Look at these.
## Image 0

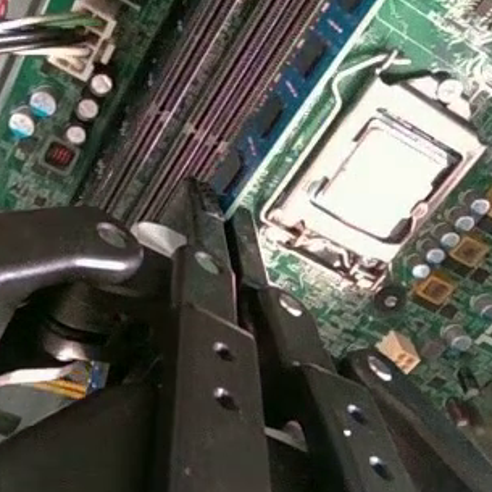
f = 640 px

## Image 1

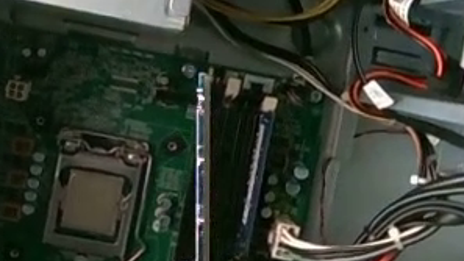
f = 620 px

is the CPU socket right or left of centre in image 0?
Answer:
right
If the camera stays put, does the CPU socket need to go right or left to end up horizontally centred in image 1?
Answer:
right
